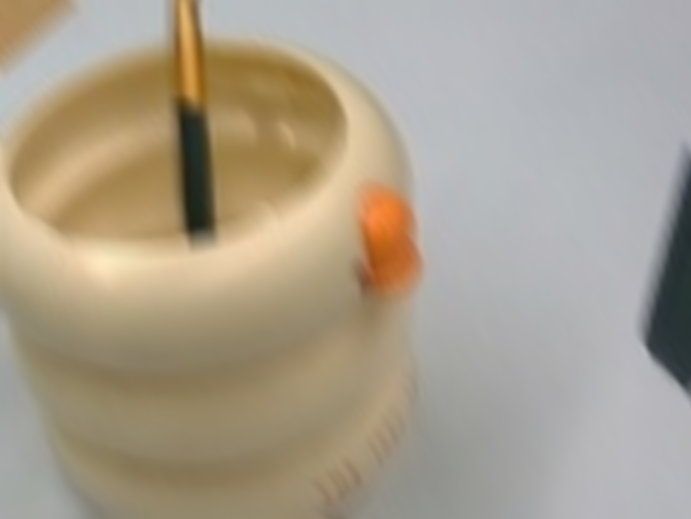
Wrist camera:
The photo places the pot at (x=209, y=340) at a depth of 19 centimeters.
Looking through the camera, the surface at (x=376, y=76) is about 41 centimeters away.
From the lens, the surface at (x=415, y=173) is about 36 centimeters away.
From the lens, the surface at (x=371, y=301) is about 21 centimeters away.
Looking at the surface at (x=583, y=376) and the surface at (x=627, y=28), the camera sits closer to the surface at (x=583, y=376).
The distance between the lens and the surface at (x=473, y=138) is 37 centimeters.
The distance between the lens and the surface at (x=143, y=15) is 47 centimeters.
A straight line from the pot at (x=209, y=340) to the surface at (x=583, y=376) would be 14 centimeters long.
